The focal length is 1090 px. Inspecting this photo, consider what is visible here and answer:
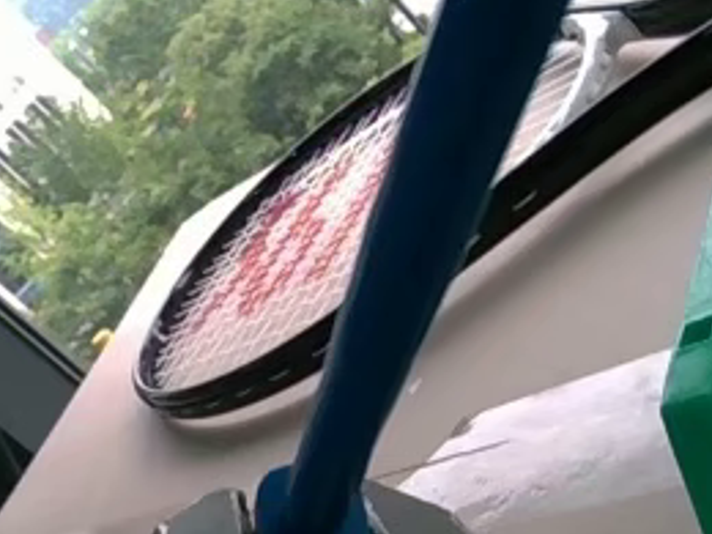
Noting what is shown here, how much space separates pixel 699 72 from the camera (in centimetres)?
44.5

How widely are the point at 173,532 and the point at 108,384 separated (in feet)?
2.231

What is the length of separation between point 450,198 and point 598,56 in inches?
17.81

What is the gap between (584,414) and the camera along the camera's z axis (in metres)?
0.341

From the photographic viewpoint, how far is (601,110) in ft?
1.506

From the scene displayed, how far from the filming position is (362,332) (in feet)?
0.231

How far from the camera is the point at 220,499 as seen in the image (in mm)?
89

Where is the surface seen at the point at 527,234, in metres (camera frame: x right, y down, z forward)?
(0.068, -0.012, 0.461)

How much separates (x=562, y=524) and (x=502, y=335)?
11.2 centimetres

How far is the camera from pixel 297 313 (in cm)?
56.8

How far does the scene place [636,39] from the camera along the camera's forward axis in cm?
51.4

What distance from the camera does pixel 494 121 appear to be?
64mm

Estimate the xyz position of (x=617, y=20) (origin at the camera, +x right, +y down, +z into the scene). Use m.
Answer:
(0.111, -0.105, 0.509)

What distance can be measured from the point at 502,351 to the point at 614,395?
0.227 ft

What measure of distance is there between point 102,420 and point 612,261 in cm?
40.4

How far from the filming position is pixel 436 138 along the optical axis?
0.211ft

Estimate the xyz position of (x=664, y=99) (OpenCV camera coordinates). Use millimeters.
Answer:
(117, -63, 451)
